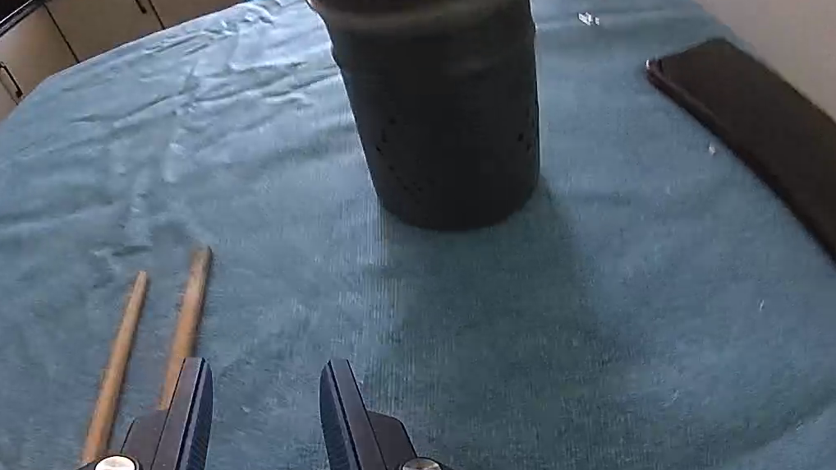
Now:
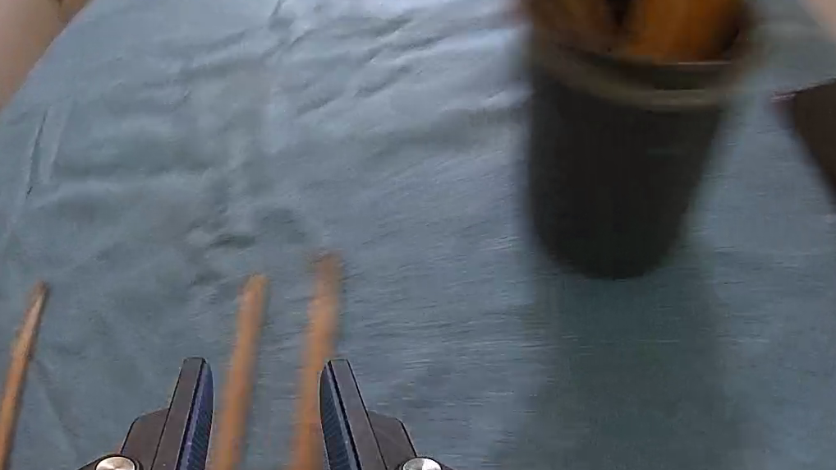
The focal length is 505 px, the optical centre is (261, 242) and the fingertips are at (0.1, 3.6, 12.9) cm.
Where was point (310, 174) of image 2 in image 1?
[199, 193]
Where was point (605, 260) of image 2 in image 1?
[460, 216]
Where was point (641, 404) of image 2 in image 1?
[508, 332]
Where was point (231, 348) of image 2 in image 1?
[118, 332]
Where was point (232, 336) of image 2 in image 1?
[120, 322]
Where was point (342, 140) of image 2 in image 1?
[229, 163]
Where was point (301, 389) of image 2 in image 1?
[172, 357]
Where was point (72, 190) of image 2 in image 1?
[5, 232]
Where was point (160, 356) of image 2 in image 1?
[63, 348]
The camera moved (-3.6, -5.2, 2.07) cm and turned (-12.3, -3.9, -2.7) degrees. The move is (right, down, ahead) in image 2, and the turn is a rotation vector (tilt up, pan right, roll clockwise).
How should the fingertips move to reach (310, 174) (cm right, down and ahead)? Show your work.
In image 1: (199, 193)
Lens distortion: small
Corrected for the turn = (199, 193) rotated by (12.3, 3.9, 2.7) degrees = (237, 78)
Shift in y = 78 − 174 = -96 px
Pixels from centre = 78 − 242 = -164 px
Depth = (focal length × move down − pixels from centre × move ahead) ÷ shift = (505 × (-5.2) − (-164) × 2.07) ÷ (-96) = (-2626 − (-339.48)) ÷ (-96) = -2286.52 ÷ (-96) = 23.8 cm
Right of the camera = (x − centre x) × depth ÷ focal length = (310 − 261) × 23.8 ÷ 505 = 2.3 cm
Down from the camera = (y − centre y) × depth ÷ focal length = (174 − 242) × 23.8 ÷ 505 = -3.2 cm
From the fingertips = (right, down, depth) − fingertips = (2.3, -3.2, 23.8) − (0.1, 3.6, 12.9) = (2.2, -6.8, 10.9) cm
Is that point where the fingertips would close? no
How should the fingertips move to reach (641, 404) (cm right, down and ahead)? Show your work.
In image 1: (508, 332)
Lens distortion: too large to triangulate
Estimated depth ≈ 12.5 cm
Right of the camera ≈ 12.6 cm
Down from the camera ≈ 5.4 cm
From the fingertips = (right, down, depth) − fingertips = (12.6, 5.4, 12.5) − (0.1, 3.6, 12.9) = (12.5, 1.8, -0.4) cm
Is that point where the fingertips would close? no
